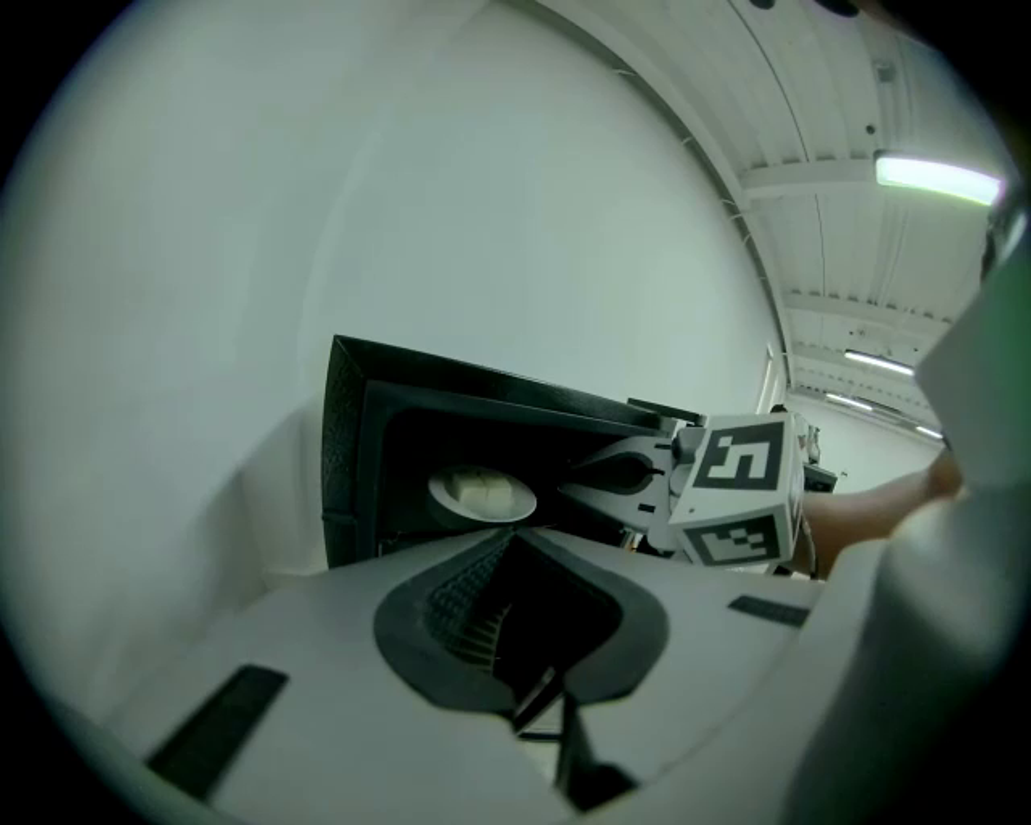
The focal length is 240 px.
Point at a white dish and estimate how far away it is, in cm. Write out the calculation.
Pixel: (479, 492)
Opposite edges: (428, 481), (535, 508)
Size in pixels = sqrt((535 - 428)**2 + (508 - 481)**2) = 110 px
Real size ~ 14.0 cm
Depth = focal length * real size / size in pixels = 240 * 14.0 / 110 = 30.5 cm
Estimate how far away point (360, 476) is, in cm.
12.6
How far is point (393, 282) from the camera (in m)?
0.48
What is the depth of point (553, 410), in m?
0.18
